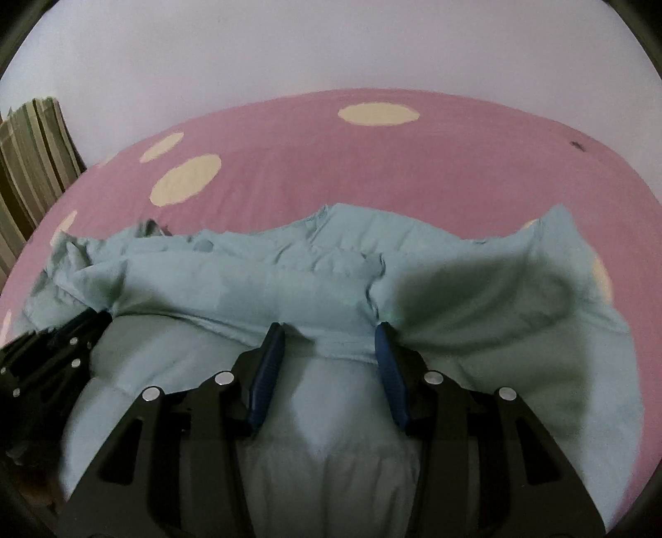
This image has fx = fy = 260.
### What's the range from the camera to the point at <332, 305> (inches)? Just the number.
4.5

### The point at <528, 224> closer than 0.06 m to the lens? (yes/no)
no

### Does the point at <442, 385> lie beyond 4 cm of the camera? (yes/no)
yes

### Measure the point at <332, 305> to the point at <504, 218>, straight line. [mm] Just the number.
142

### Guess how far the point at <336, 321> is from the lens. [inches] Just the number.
4.5

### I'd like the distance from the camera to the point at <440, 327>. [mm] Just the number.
105

